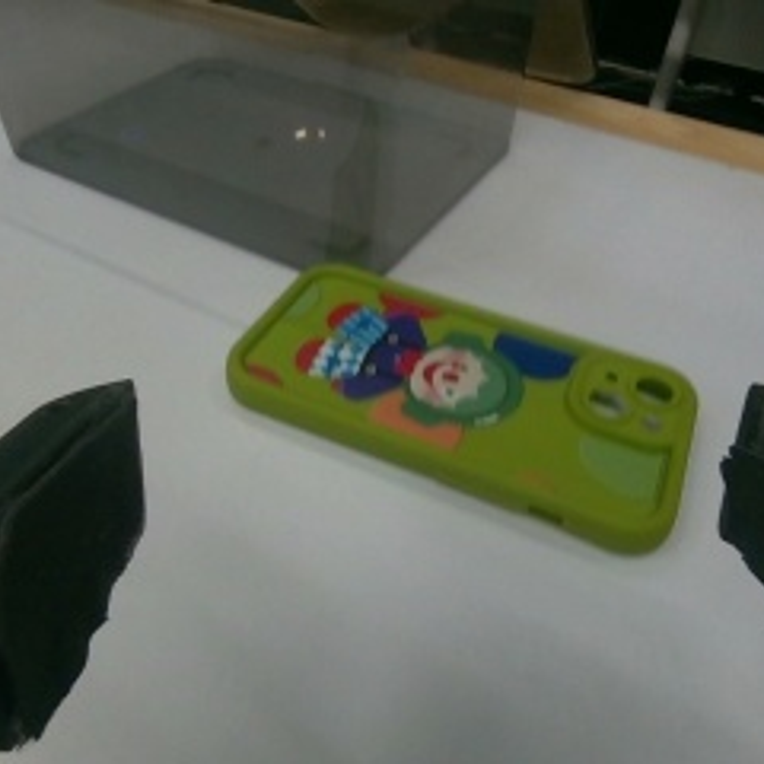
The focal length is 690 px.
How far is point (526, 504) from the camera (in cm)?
20.6
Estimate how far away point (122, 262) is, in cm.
29.5
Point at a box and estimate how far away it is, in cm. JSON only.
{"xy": [304, 135], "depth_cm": 24.8}
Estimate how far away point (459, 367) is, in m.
0.240
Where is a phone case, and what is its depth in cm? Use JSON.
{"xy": [542, 421], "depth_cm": 22.3}
